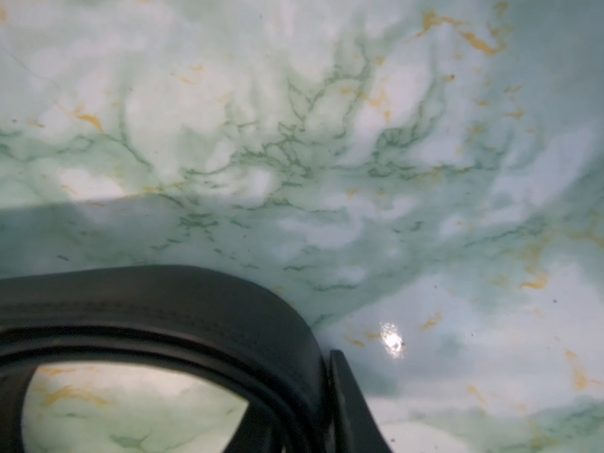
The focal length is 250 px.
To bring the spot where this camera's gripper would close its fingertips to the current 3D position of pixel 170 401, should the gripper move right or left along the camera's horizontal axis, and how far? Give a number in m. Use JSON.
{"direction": "left", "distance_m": 0.053}

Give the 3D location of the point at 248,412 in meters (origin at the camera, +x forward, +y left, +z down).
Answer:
(0.066, 0.014, 0.045)

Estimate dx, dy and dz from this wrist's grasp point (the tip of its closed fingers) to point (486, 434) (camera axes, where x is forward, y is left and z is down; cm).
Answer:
(0.7, -7.3, 2.8)

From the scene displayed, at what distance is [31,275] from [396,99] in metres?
0.145

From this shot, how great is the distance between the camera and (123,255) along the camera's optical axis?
9.3cm

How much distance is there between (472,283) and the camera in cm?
9.3

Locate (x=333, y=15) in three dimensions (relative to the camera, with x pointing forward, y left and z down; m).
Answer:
(0.081, -0.010, -0.064)

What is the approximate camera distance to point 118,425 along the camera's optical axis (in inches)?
4.09

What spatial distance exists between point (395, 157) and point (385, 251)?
3.1 centimetres

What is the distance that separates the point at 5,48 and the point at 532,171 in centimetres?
18.3

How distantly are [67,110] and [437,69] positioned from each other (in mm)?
126

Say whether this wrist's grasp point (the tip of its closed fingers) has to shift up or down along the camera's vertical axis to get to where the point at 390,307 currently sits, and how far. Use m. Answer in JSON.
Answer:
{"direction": "up", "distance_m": 0.021}

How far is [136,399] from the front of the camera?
0.335ft

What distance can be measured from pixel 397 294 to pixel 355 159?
0.049m

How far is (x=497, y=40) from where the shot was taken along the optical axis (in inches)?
3.21

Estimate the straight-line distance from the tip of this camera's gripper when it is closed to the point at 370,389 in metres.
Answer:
0.029

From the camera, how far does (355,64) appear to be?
0.083m

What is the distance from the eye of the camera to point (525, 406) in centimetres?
10.1

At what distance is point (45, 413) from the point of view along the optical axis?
4.07 inches

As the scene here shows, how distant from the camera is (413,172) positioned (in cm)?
8.8

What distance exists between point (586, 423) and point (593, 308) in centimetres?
4.5

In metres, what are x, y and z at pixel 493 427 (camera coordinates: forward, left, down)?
(0.102, -0.076, 0.075)
